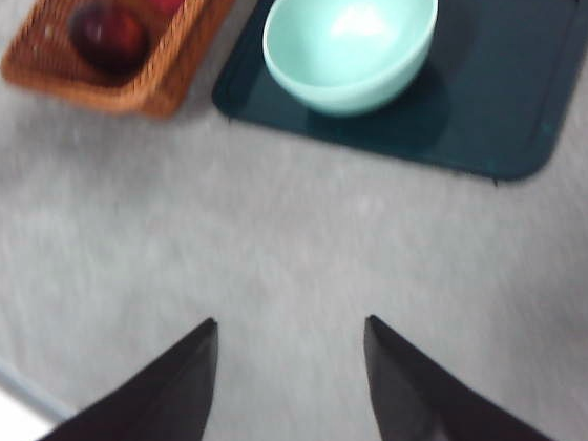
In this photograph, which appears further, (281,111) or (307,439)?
(281,111)

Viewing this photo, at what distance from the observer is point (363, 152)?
13.75 inches

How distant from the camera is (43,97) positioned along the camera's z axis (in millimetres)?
503

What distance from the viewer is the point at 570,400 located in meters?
0.252

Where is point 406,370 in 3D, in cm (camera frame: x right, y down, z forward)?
(2.2, 2.9, 9.2)

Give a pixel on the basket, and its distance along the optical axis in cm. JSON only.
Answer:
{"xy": [102, 79], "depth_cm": 47.1}

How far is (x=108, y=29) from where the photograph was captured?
41.8 cm

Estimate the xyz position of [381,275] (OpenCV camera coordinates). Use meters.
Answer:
(0.057, 0.036, 0.310)

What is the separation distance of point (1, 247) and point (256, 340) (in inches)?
10.98

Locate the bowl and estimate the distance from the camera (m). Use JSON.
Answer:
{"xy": [353, 34], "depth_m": 0.379}

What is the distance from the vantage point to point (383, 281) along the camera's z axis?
0.308m

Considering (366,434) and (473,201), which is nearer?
(366,434)

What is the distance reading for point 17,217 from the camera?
44.7 cm

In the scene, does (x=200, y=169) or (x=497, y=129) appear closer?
(x=497, y=129)

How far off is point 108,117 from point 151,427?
0.431m

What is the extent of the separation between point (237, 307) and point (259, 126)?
5.93 inches

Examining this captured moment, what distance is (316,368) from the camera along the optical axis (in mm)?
302

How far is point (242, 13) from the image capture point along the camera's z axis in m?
0.448

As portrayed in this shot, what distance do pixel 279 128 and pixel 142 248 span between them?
14.8 centimetres
